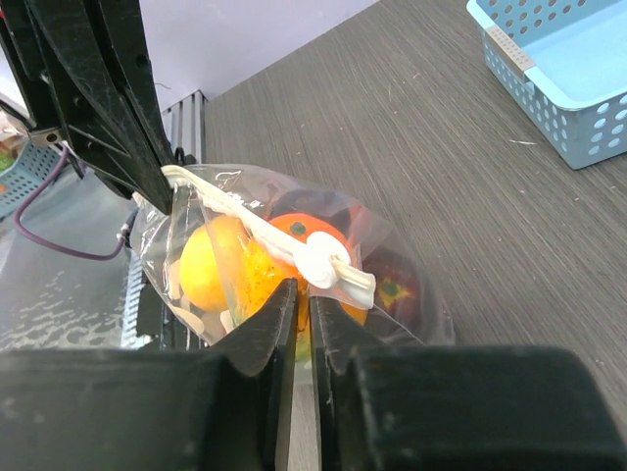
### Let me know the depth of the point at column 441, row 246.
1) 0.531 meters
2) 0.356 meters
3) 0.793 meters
2)

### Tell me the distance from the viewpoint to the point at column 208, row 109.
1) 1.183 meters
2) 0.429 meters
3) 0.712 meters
3)

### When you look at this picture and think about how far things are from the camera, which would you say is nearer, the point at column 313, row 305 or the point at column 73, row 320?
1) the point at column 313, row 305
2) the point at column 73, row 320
1)

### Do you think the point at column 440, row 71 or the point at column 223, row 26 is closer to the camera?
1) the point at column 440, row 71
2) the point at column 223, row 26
1)

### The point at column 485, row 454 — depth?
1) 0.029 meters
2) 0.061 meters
1)

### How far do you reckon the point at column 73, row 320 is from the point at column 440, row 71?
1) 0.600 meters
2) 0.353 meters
1)

